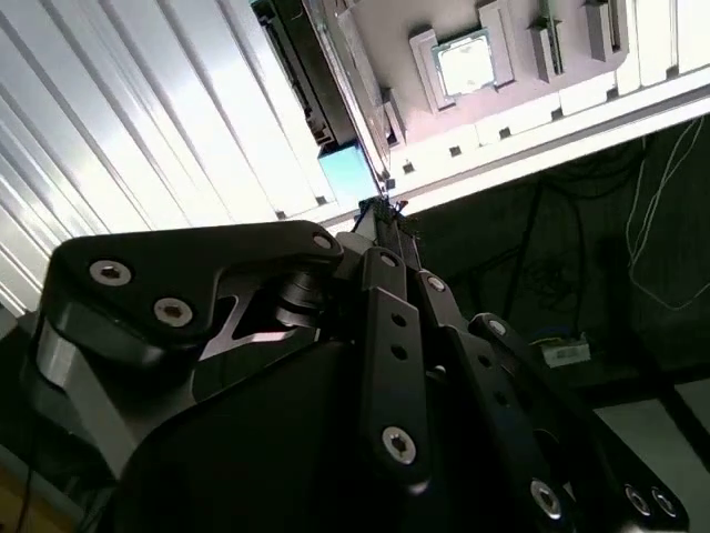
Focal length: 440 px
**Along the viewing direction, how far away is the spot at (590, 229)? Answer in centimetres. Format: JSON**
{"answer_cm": 128.4}

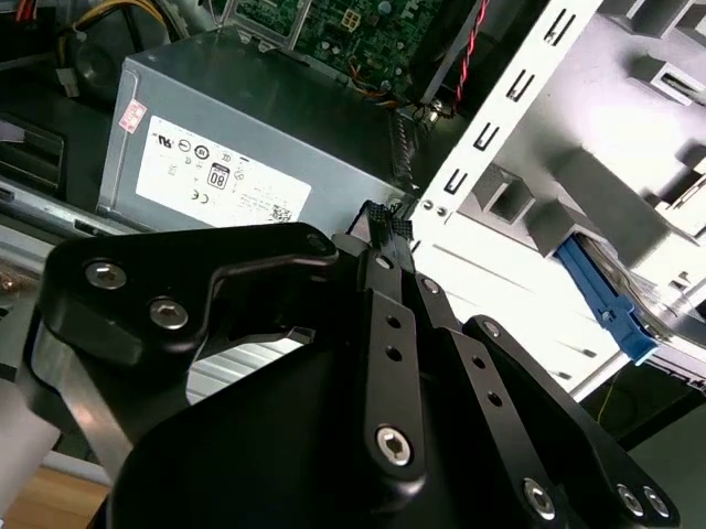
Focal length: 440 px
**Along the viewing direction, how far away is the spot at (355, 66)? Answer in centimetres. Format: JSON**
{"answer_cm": 30.6}

